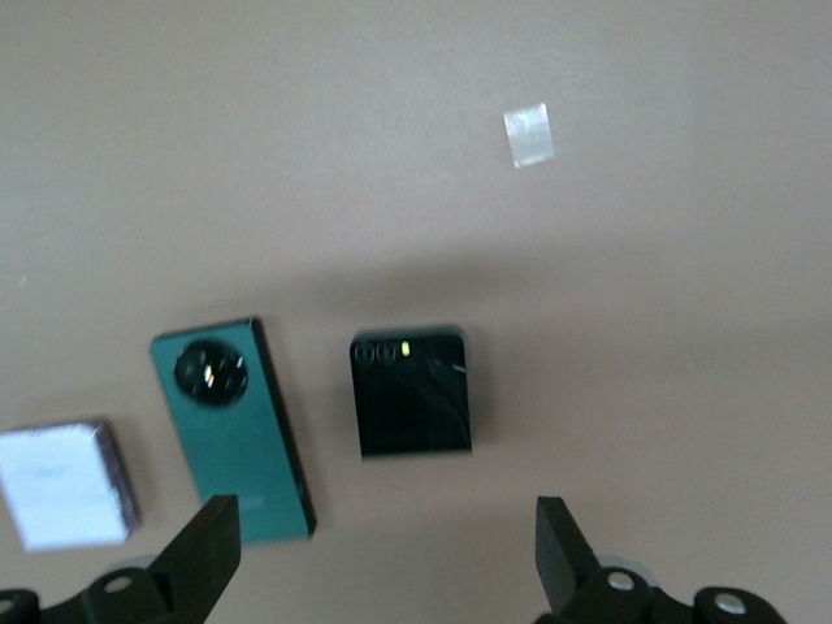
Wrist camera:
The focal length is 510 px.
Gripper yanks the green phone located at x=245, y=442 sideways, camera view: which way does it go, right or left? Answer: right
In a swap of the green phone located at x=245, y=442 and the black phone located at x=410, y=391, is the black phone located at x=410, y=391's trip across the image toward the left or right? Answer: left
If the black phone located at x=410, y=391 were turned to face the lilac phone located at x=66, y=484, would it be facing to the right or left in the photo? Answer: left
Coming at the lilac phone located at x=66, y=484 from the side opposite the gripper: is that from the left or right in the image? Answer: left
